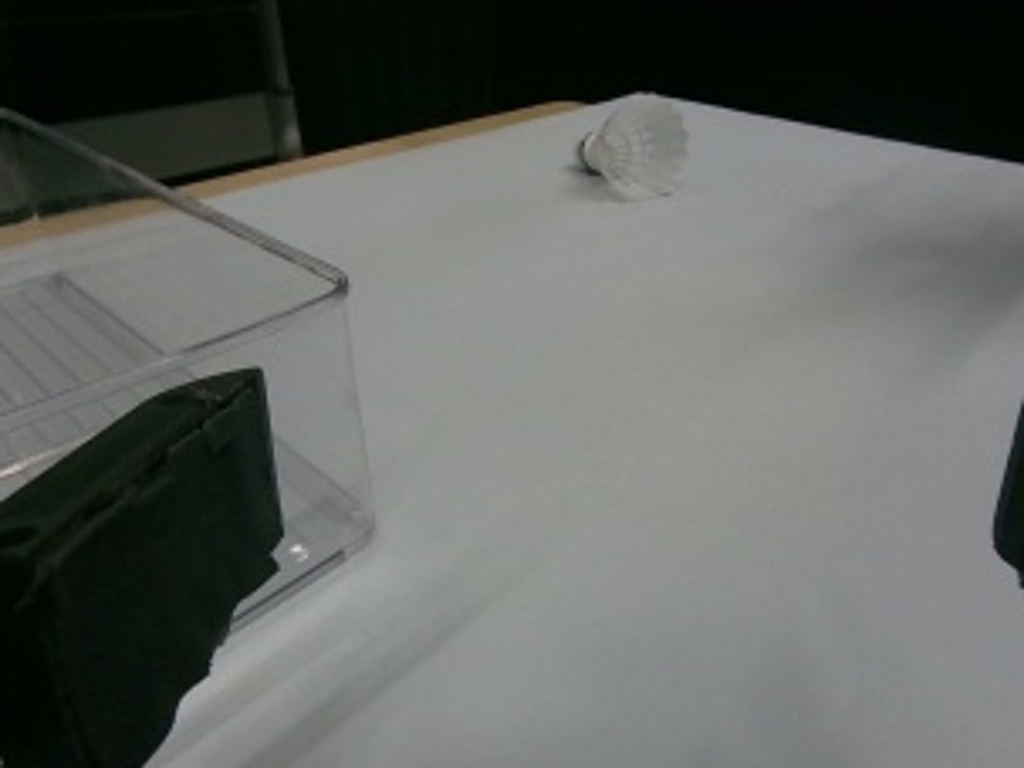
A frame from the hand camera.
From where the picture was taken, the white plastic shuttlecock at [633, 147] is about 47 cm away.
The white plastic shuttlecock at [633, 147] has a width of 6 cm.
